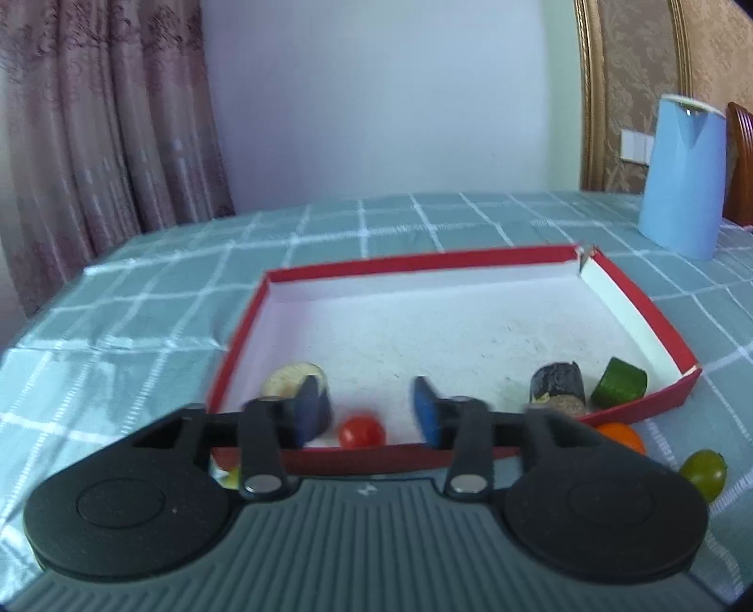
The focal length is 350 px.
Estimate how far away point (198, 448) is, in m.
0.072
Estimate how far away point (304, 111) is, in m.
1.024
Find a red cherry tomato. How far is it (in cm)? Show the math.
Location: (359, 432)
Edges: (338, 434), (384, 428)
Apparent size = √((384 - 338)² + (434 - 428)²) = 46 px
True size ≈ 2.3 cm
Depth = focal length · true size / apparent size = 350 · 2.3 / 46 = 17.5 cm
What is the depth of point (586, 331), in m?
0.248
